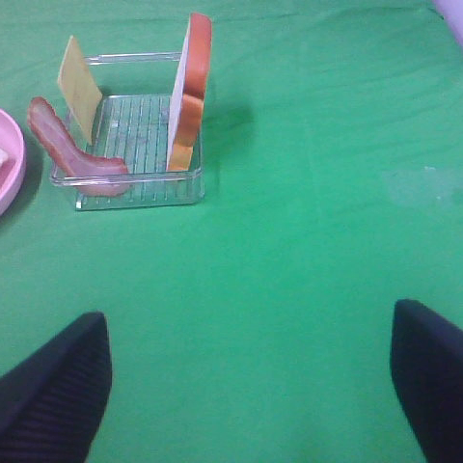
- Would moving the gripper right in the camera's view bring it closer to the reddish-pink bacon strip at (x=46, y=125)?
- No.
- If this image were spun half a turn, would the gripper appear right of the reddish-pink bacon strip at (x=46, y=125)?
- No.
